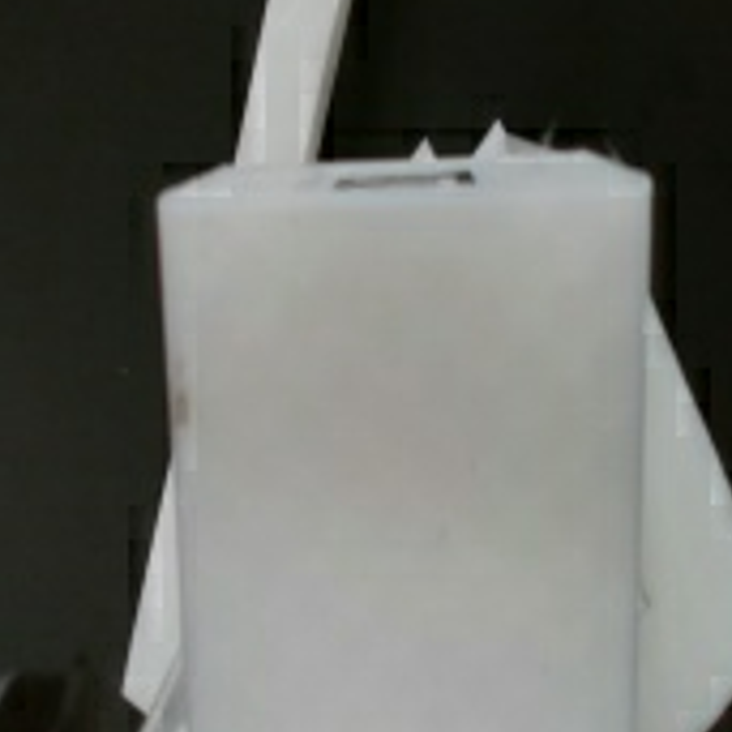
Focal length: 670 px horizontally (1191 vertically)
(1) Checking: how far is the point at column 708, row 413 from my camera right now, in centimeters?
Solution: That's 24.4 cm.
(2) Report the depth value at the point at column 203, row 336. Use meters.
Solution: Looks like 0.082 m.
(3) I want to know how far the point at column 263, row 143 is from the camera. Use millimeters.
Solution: About 217 mm from the camera.
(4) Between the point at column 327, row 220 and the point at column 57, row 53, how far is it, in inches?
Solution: Somewhere around 8.1 in.
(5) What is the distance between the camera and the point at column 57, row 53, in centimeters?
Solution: It's 24.8 cm away.
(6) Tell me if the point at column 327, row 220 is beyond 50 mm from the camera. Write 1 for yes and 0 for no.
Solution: 1
